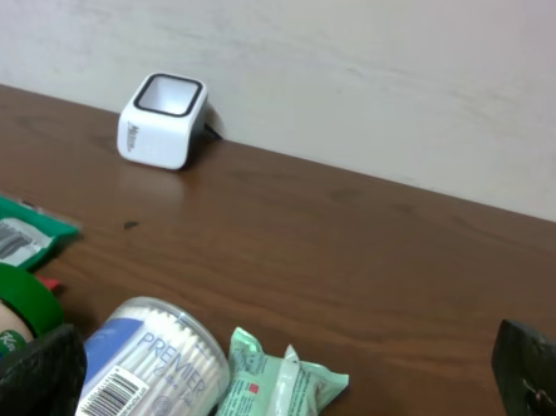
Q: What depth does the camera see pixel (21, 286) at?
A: 0.235 metres
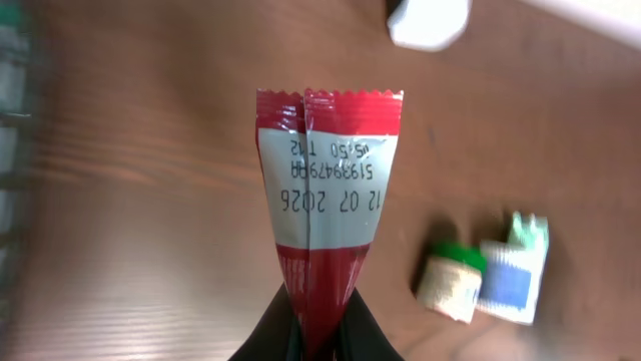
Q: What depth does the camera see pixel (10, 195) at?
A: 0.262 metres
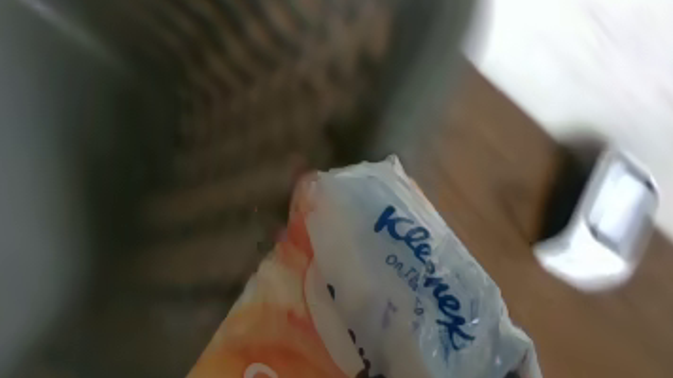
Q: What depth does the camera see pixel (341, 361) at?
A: 0.094 metres
